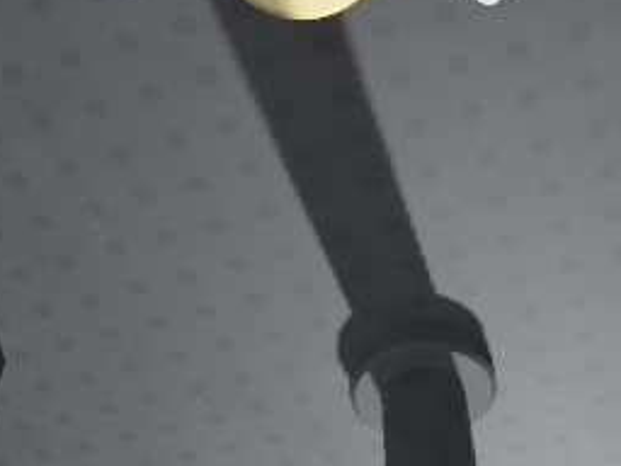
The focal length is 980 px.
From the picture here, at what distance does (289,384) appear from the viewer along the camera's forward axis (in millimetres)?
635

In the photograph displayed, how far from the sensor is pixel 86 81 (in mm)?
490

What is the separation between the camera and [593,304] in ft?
1.925

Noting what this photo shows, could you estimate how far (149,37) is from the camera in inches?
18.63

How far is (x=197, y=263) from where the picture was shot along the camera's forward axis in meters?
0.569

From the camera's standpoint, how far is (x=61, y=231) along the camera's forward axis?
55.5cm

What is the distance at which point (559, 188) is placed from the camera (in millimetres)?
530
